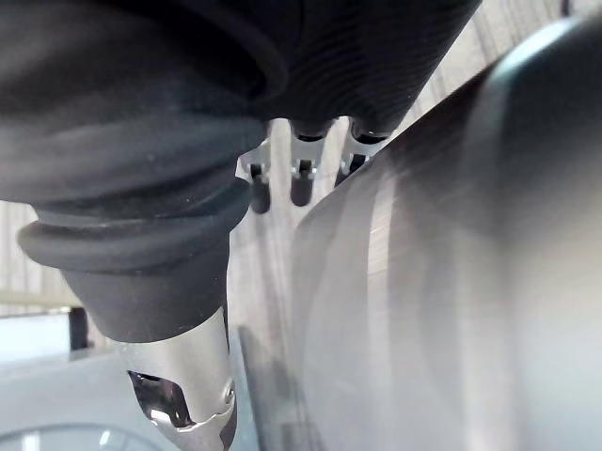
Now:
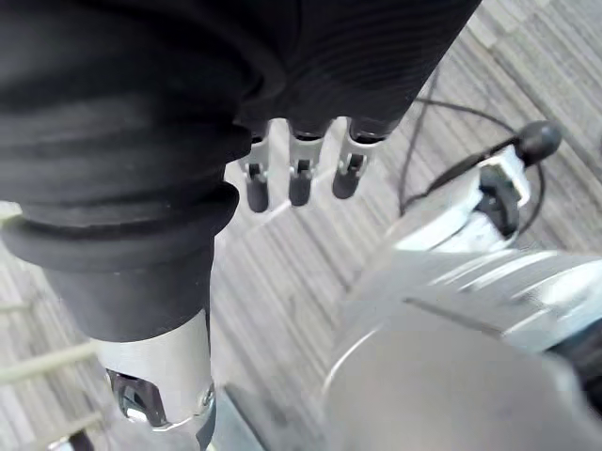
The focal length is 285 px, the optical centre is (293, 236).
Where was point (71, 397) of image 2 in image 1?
hidden
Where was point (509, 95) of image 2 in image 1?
out of view
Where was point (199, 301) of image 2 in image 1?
on the gripper
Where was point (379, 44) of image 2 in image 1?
on the gripper
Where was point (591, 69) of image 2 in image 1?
out of view
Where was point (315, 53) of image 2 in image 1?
on the gripper
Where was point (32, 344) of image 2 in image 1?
hidden
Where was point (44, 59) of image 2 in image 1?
on the gripper
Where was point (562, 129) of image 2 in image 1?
out of view
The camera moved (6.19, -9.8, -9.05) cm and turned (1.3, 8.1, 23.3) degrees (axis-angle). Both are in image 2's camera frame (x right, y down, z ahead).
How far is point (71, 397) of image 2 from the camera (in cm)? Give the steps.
Match in image 1: hidden, so can't triangulate
Estimated depth ≈ 85.7 cm
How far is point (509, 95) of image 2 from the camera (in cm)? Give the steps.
Match in image 1: out of view, so can't triangulate
Estimated depth ≈ 49.7 cm
